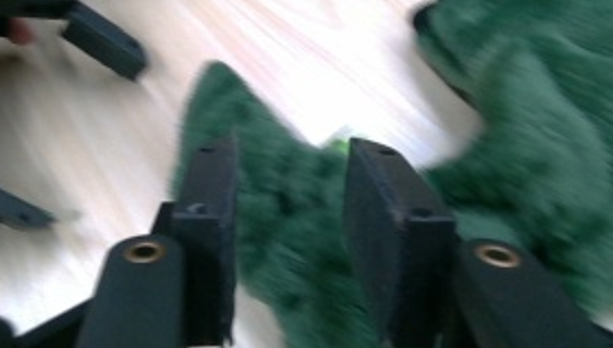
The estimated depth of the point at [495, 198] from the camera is 14.6 cm.
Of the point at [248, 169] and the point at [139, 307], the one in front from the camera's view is the point at [139, 307].
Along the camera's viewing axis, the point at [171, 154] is 20.3 cm out.
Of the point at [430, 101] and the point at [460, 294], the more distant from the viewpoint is the point at [430, 101].
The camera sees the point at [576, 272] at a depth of 14.8 cm.
